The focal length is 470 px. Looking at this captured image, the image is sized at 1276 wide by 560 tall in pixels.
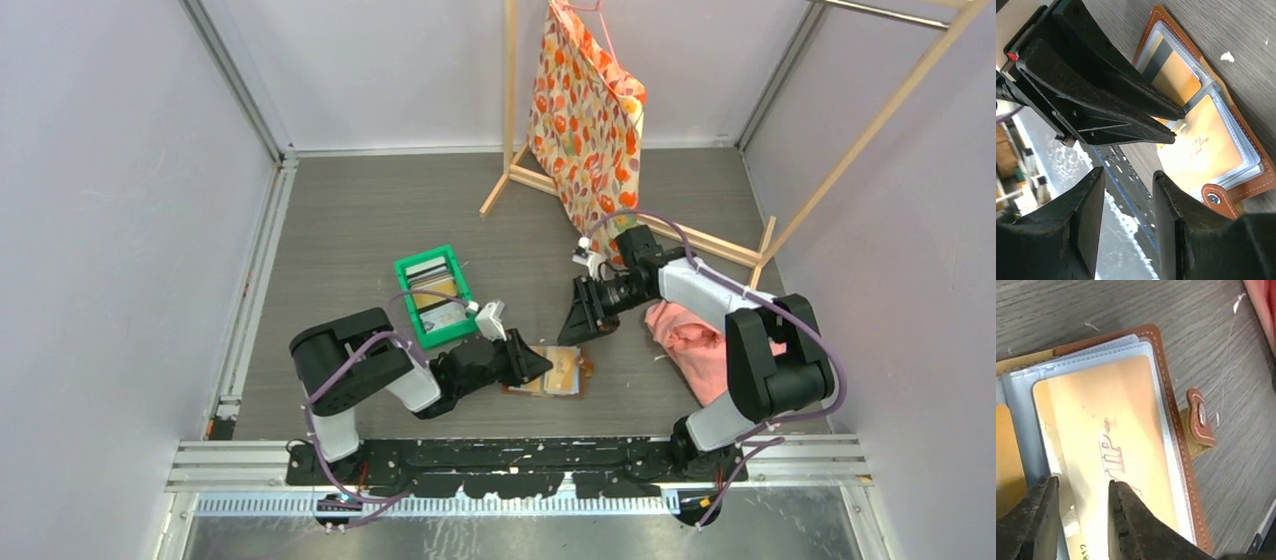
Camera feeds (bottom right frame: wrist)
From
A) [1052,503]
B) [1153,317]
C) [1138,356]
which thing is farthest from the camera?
[1153,317]

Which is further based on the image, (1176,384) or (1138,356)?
(1176,384)

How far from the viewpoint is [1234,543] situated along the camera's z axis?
298 mm

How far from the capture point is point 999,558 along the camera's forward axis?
0.269 ft

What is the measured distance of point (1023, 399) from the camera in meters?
0.14

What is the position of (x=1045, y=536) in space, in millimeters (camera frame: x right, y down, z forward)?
(-21, 27, 109)

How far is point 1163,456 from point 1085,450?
4.0 centimetres

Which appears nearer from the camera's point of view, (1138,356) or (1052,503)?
(1052,503)

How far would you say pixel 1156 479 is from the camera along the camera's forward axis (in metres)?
0.18

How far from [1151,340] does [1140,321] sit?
3.7cm

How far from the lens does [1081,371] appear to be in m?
0.15

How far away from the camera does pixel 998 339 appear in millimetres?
145

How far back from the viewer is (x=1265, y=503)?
1.150 ft

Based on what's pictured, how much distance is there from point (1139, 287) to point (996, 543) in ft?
0.52

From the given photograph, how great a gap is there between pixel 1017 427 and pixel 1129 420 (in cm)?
4.7

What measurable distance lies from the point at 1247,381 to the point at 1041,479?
0.727ft

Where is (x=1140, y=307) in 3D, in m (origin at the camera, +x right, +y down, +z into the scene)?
(0.001, -0.051, 0.219)

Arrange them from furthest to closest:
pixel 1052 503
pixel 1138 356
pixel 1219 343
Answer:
1. pixel 1219 343
2. pixel 1138 356
3. pixel 1052 503

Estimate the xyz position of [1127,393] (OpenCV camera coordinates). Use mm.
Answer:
(-4, -9, 171)

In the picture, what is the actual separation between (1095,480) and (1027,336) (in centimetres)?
5.4

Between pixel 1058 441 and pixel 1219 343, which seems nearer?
pixel 1058 441

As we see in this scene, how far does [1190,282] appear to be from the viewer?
0.869ft

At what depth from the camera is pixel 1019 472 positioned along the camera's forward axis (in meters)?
0.14
